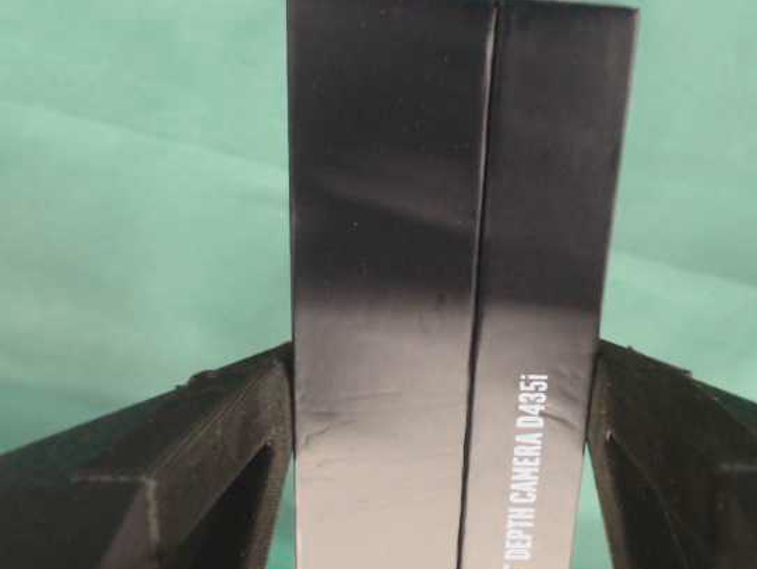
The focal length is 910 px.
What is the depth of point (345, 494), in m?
0.165
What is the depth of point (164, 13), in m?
0.431
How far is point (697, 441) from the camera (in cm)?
10.5
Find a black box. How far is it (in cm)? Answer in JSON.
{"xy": [563, 45], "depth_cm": 13.2}
